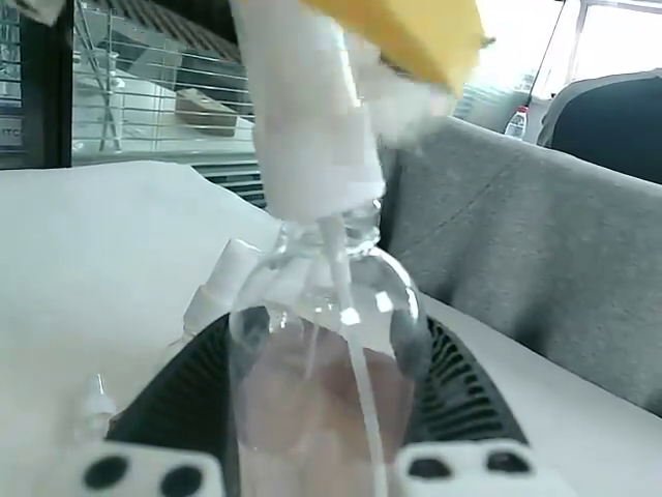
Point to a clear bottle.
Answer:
(316,342)

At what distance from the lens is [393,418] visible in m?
0.099

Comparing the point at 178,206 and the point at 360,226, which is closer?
the point at 360,226

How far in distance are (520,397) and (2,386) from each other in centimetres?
38.3

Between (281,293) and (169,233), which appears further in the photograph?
(169,233)

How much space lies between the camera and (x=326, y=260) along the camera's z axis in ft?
0.316

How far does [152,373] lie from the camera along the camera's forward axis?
0.318 metres

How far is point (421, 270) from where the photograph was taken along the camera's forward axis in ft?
1.792

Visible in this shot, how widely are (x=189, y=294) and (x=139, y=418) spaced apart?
1.127 feet

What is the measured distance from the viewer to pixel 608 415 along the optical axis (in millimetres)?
415

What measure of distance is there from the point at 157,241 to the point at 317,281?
1.401ft

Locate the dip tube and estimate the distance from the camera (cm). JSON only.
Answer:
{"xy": [357, 414], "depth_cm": 9.7}

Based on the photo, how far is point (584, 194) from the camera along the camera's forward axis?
0.404 m

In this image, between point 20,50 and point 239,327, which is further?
point 20,50

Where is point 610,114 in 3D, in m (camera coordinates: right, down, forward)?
(0.397, -0.197, 0.688)

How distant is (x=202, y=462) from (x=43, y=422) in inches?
9.76

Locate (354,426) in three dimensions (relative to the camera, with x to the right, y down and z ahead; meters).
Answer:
(0.003, 0.037, 0.097)

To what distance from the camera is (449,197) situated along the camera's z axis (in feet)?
1.647

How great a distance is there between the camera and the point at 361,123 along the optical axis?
0.293ft
